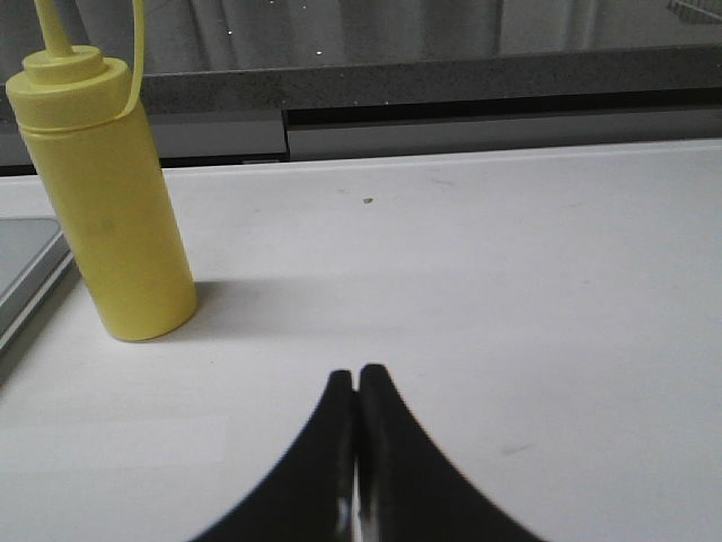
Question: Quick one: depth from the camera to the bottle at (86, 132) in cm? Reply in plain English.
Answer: Close to 27.6 cm.

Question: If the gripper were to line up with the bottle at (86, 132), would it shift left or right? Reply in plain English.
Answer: I'd say left.

